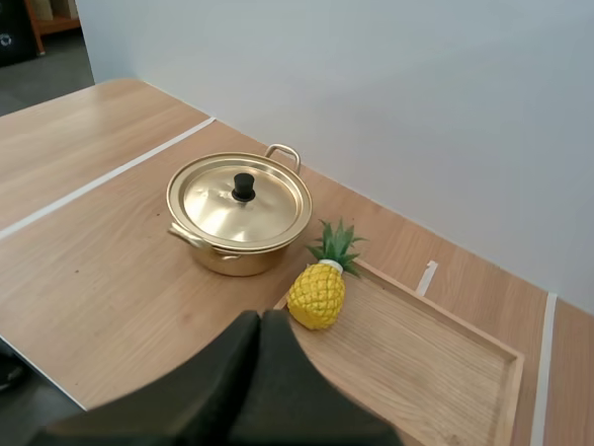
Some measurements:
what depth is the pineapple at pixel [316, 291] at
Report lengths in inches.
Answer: about 15.7 in
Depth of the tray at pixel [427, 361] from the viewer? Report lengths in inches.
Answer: about 16.7 in
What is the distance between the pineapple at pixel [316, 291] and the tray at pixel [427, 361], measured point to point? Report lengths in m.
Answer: about 0.151 m
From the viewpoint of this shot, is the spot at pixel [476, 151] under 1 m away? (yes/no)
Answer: yes
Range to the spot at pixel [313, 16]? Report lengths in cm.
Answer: about 50.8 cm
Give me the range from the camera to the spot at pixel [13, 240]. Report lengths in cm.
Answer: about 45.7 cm
